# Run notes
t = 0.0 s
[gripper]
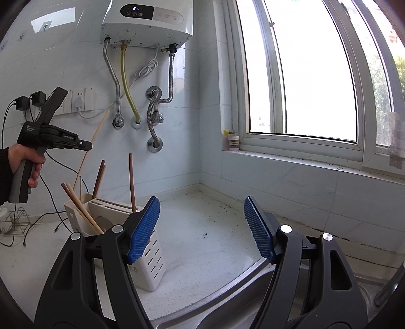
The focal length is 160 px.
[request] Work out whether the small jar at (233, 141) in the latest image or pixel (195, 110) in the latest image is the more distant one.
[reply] Pixel (195, 110) in the latest image, it's more distant.
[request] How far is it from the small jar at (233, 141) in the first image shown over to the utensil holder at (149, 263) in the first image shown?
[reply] I'd say 49.5 centimeters.
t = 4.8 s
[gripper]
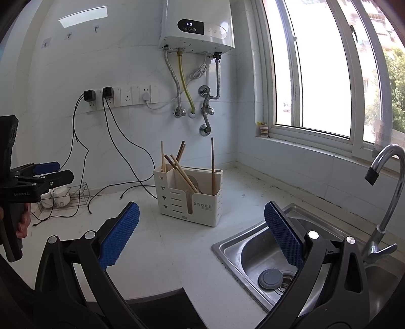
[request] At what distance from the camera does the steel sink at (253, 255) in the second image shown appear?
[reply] 37.2 centimeters, roughly.
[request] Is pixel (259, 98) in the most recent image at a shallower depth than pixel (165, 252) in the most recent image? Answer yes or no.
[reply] No
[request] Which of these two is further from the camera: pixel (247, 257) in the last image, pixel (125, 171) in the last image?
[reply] Pixel (125, 171) in the last image, I'd say.
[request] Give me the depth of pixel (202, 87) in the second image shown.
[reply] 72.8 centimeters from the camera.
